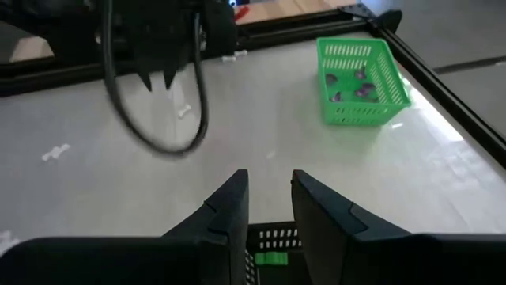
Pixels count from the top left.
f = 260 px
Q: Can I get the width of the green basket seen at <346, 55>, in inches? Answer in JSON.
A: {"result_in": 4.5}
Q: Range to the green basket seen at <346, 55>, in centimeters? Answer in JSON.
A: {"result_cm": 43.3}
